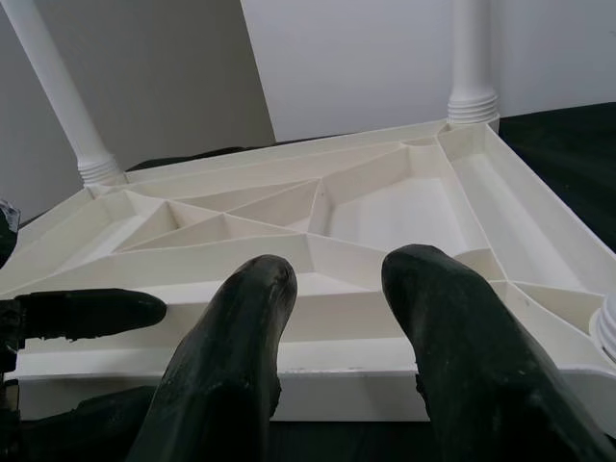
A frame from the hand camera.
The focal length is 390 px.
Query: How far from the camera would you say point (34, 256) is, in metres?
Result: 0.365
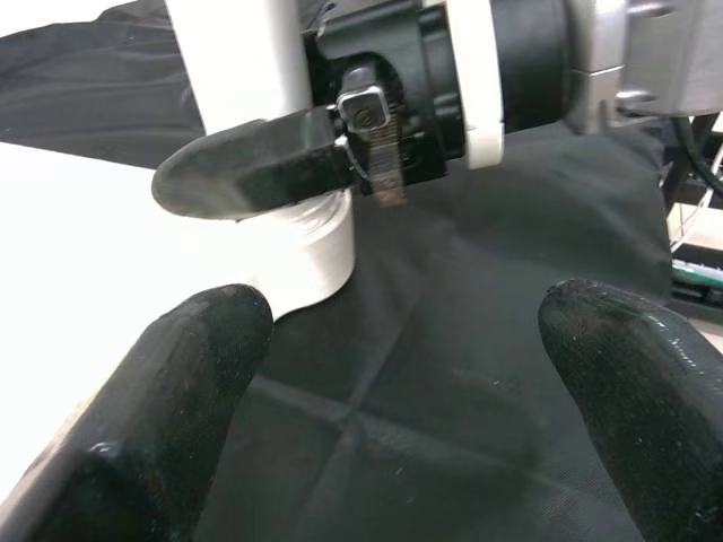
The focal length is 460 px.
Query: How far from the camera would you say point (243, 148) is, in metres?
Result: 0.123
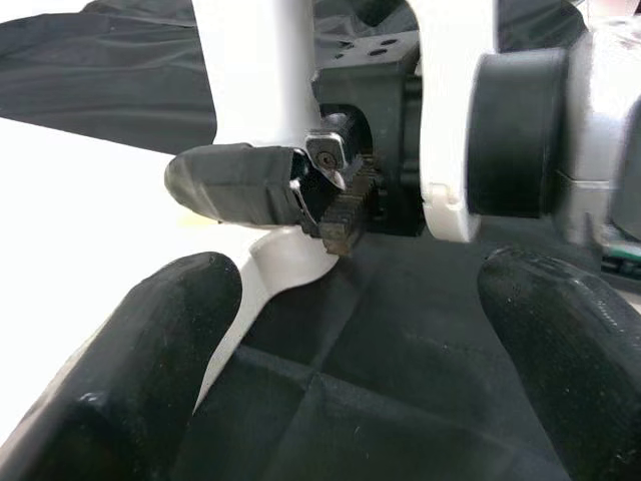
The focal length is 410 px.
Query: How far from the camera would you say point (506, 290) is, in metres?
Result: 0.087
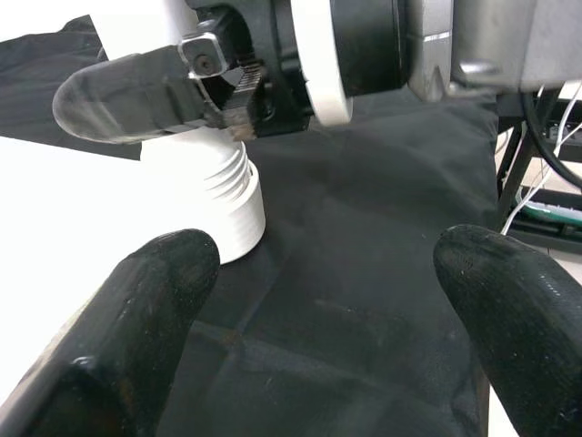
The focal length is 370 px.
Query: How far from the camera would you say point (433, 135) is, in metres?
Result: 0.249
